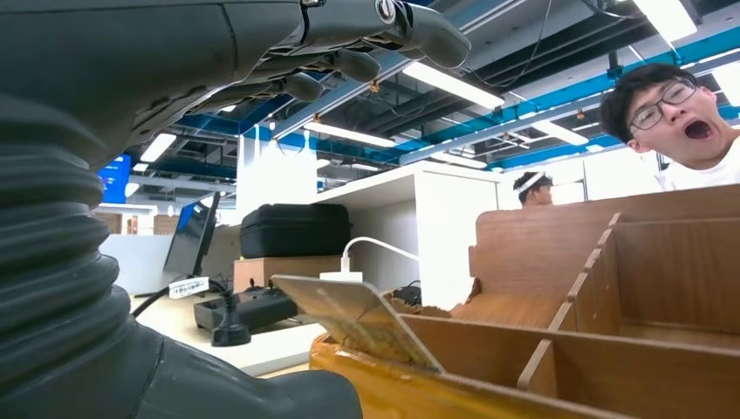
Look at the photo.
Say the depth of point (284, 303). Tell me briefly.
Looks like 21.8 in.

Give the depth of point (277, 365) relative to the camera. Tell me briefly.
Somewhere near 13.0 in.

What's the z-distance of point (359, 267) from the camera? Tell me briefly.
Somewhere near 31.6 in.

